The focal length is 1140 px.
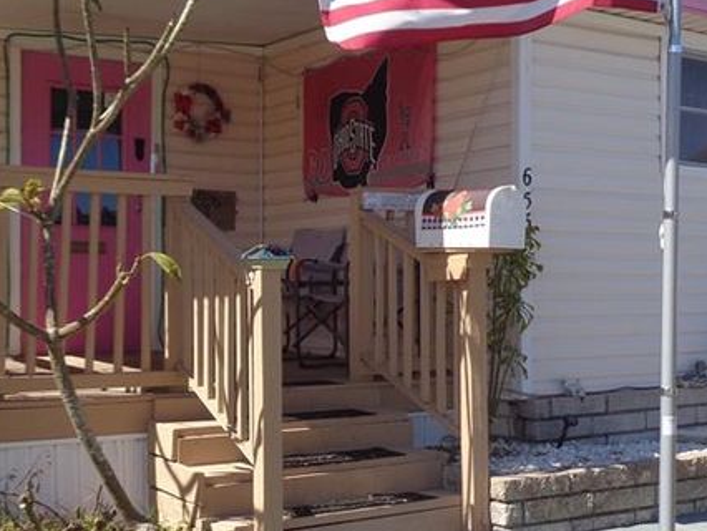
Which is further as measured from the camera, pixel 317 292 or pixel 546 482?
pixel 317 292

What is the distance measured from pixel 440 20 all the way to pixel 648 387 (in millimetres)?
3175

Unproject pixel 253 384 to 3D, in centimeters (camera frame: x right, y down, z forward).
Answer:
(-41, 49, 470)

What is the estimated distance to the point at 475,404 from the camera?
205 inches

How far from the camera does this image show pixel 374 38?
16.0 ft

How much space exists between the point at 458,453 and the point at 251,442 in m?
1.37

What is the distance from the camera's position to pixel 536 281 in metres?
6.54

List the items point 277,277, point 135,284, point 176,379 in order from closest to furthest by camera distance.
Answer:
point 277,277 → point 176,379 → point 135,284

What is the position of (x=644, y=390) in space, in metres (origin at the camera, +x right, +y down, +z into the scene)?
(1.78, 0.77, 6.90)

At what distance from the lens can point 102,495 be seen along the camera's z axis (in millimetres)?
5355

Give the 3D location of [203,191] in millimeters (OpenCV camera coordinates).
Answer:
(-1062, -523, 8137)

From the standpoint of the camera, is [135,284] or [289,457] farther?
[135,284]

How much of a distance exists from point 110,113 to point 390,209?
7.63ft

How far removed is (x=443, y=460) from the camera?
557cm

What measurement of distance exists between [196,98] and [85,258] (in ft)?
4.76

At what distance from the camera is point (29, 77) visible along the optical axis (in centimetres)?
760

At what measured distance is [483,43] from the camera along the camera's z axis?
6539mm

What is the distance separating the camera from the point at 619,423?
6.78 metres

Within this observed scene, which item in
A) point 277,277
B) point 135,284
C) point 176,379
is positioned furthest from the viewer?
point 135,284

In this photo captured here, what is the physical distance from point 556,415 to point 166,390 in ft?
7.47

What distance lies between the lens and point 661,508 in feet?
14.5

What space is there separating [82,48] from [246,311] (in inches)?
142

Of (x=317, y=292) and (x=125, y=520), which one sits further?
(x=317, y=292)
